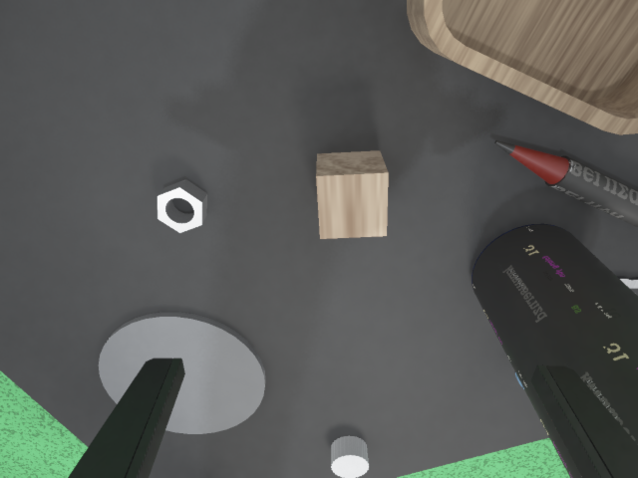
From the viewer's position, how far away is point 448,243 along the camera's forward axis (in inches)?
8.12

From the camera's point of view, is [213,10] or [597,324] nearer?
[597,324]

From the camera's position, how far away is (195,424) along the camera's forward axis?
0.875ft

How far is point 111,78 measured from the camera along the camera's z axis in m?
0.170

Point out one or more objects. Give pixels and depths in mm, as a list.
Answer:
- nut [177,216]: 195 mm
- block [352,194]: 165 mm
- coaster [208,363]: 241 mm
- marker [579,181]: 176 mm
- cap [349,457]: 266 mm
- can [561,319]: 147 mm

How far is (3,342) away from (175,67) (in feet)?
0.618

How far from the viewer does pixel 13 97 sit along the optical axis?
0.174 metres

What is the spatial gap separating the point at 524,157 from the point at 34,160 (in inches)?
8.26

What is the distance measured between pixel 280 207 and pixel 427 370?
5.19 inches

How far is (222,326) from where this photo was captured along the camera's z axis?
9.08 inches

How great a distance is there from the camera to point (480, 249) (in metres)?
0.208

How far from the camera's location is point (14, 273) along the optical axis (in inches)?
8.54

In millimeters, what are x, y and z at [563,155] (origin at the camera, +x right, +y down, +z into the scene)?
(106, -36, 184)

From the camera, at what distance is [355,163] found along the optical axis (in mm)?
171

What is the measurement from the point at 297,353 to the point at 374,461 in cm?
11.1

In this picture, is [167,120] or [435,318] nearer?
[167,120]

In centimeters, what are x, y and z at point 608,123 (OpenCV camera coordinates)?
(9.9, -4.0, 14.7)

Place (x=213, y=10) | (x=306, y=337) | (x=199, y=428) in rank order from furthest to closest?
1. (x=199, y=428)
2. (x=306, y=337)
3. (x=213, y=10)
